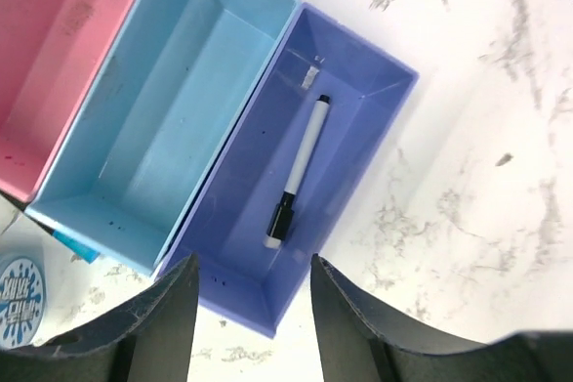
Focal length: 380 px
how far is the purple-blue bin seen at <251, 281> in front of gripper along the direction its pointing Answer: Around 6.3 cm.
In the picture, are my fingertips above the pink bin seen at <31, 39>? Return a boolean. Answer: False.
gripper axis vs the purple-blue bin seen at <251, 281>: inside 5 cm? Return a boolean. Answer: False
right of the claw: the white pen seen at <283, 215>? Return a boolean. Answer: True
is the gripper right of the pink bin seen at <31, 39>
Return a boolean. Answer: True
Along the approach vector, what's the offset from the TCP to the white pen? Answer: Around 9.2 cm.
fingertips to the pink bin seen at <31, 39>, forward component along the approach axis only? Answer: Around 16.4 cm.
